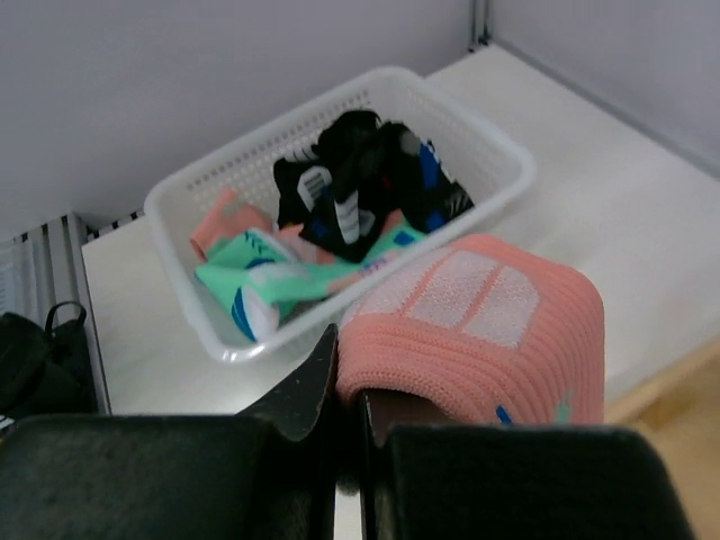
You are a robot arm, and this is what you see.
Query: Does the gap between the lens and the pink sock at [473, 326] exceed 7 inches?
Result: No.
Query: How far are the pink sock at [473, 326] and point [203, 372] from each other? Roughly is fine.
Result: Roughly 17 inches in a straight line.
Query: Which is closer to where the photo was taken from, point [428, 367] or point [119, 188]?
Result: point [428, 367]
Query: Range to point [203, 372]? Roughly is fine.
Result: It's about 18 inches away.
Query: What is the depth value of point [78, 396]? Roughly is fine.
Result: Somewhere near 18 inches.
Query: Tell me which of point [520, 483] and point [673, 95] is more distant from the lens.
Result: That's point [673, 95].
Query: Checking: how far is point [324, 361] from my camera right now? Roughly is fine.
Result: 4 inches or so.
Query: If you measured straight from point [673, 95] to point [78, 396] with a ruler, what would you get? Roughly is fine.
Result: I'd say 30 inches.
